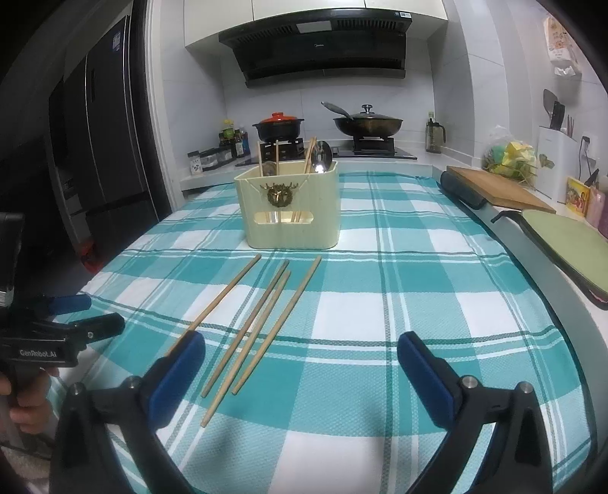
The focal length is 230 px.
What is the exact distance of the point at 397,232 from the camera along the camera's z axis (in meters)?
0.40

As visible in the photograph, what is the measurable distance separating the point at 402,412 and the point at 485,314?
16.3cm

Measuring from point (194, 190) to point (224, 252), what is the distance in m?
0.68

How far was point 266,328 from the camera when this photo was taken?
0.819 feet

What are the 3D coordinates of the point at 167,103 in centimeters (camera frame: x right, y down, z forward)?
(-57.7, -69.3, 71.4)

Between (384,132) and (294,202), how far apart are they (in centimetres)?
77.4

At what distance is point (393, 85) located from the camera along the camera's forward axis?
94.9 cm

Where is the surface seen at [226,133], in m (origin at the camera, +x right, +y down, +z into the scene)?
(-0.421, -0.740, 1.136)

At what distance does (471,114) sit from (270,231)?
3.120 ft

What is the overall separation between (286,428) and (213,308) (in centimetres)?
17.9

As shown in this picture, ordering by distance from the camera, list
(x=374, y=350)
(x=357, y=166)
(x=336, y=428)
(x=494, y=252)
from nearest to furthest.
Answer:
(x=336, y=428)
(x=374, y=350)
(x=494, y=252)
(x=357, y=166)

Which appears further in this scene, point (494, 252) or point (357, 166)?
point (357, 166)

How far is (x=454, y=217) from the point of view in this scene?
43.8 centimetres

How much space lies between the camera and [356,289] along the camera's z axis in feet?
0.94

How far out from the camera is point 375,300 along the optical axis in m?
0.27

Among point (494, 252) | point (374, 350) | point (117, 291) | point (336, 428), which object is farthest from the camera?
point (117, 291)

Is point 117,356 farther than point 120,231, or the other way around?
point 120,231

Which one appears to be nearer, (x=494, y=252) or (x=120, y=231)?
(x=494, y=252)

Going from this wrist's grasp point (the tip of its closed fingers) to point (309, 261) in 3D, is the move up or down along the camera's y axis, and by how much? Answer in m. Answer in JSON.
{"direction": "up", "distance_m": 0.039}

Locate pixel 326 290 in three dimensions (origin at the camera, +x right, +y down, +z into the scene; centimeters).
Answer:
(3.4, 3.5, 29.2)

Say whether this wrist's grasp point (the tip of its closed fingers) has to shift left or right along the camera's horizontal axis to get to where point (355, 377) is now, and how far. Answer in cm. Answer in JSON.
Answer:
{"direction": "right", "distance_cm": 4.8}

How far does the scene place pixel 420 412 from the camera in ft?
0.47

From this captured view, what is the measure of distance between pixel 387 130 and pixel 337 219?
743mm

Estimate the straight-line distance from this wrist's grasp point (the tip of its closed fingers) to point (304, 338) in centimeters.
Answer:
11.1

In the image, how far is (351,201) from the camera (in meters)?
0.55

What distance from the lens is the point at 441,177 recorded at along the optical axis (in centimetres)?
57.7

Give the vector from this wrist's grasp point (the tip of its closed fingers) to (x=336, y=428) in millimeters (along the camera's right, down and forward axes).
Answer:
(27, 93, 19)
